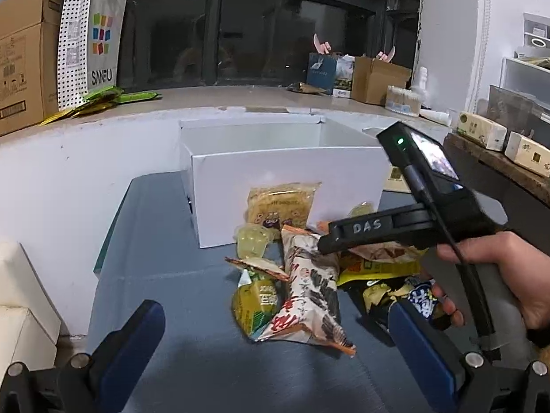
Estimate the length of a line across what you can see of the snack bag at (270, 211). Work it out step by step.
Actual size ≈ 7.8 cm
Edges: (246, 211), (310, 211)
Apparent size = 310 − 246 = 64 px
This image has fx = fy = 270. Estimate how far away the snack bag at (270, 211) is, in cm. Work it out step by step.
Distance from the camera = focal length × actual size / apparent size = 270 × 7.8 / 64 = 32.9 cm
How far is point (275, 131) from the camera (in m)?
0.500
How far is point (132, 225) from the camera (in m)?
0.358
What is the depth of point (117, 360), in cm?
6.5
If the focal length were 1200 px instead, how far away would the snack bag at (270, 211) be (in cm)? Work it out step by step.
Distance from the camera = focal length × actual size / apparent size = 1200 × 7.8 / 64 = 146.2 cm
